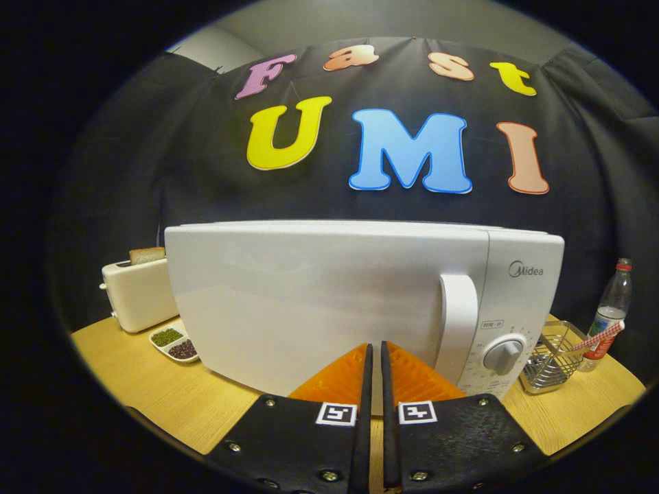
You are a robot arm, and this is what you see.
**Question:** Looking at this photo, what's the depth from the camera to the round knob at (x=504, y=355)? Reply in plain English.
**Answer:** I'd say 10.8 centimetres.

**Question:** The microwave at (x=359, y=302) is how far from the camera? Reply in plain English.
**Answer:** That's 14.5 centimetres.

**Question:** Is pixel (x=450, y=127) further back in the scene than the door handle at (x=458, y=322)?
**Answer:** yes

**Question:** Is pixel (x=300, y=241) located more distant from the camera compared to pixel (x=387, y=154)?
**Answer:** no

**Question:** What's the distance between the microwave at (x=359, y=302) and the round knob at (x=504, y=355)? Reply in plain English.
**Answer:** Looks like 12.2 centimetres.

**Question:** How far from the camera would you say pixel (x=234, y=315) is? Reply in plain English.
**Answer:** I'd estimate 18.8 centimetres.

